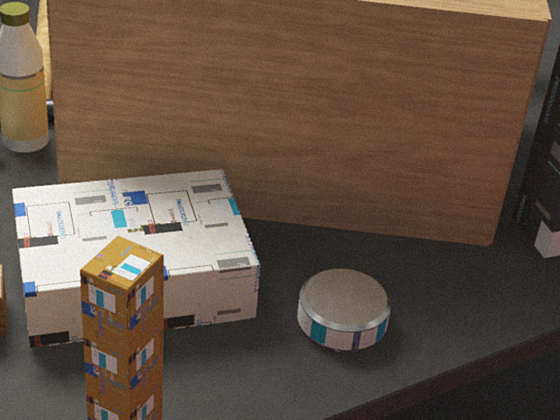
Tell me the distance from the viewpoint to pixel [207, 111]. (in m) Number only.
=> 1.000
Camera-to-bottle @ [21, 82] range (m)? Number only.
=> 1.085
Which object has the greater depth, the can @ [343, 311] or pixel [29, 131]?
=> pixel [29, 131]
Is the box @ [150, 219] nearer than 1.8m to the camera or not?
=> Yes
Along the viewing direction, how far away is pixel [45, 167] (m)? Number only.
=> 1.119
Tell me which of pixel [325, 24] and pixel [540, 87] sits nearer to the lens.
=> pixel [325, 24]
